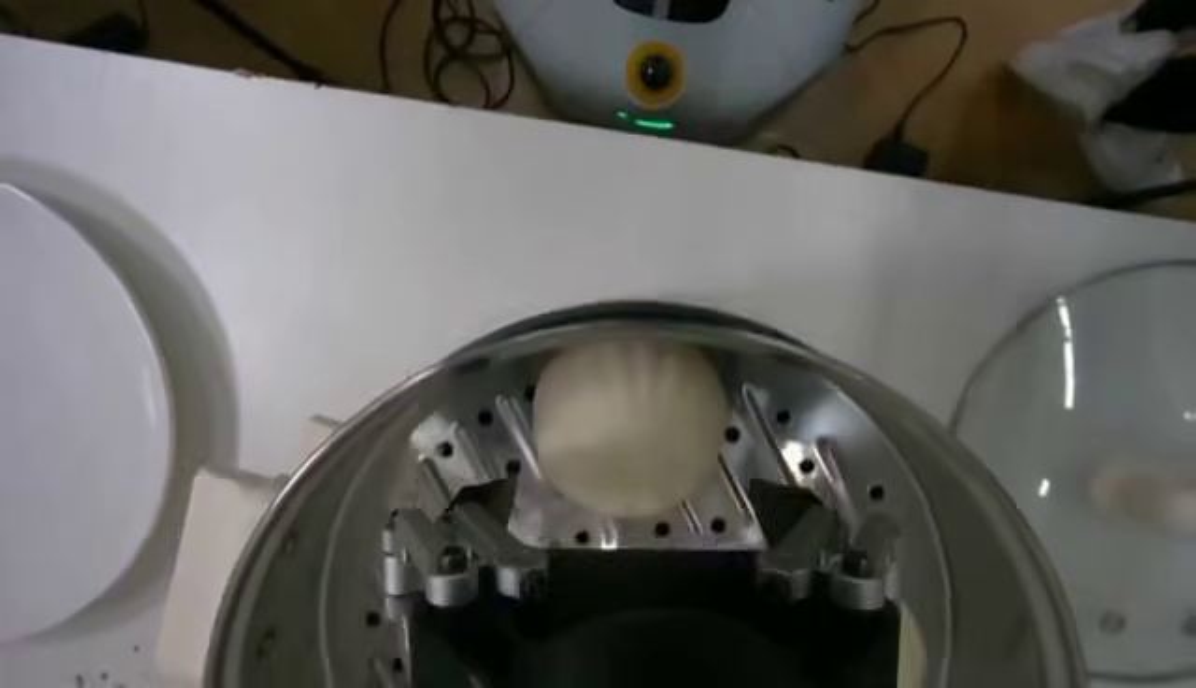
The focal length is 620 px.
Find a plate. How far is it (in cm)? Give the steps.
Location: (85, 395)
Edges: (85, 242), (85, 606)
Apparent size = 606 - 242 = 364 px
Real size: about 24.2 cm
Depth = focal length * real size / apparent size = 620 * 24.2 / 364 = 41.2 cm
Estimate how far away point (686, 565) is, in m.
0.160
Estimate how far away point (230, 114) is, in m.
0.396
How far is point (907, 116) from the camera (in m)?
1.135
